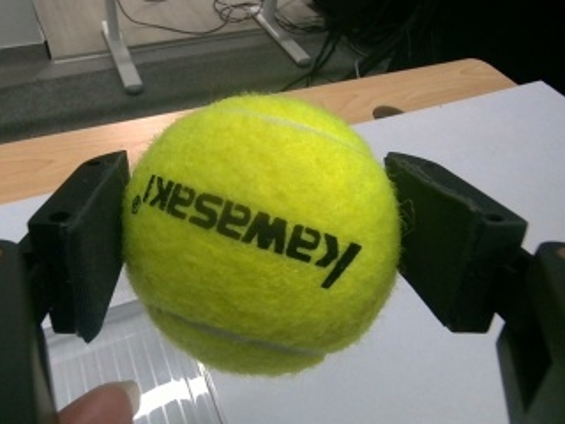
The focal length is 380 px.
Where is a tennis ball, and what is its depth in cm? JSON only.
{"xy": [260, 235], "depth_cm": 8.0}
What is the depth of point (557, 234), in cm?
36.6
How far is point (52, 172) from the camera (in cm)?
37.4
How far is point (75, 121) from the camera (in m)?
1.37
